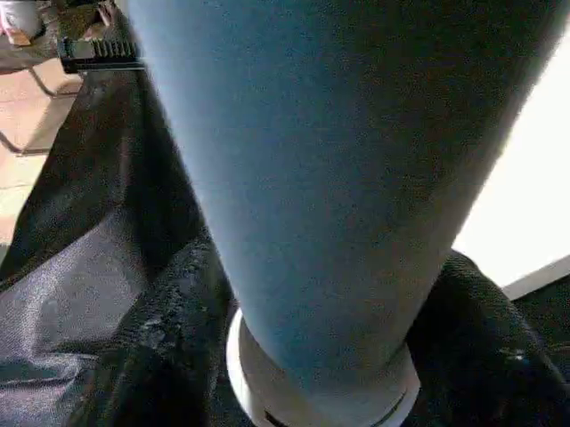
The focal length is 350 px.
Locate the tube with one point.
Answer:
(330, 179)

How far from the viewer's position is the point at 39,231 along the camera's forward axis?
0.182 meters
